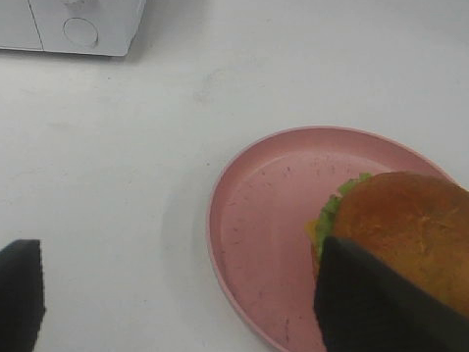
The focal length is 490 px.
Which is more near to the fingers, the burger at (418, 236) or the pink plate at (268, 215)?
burger

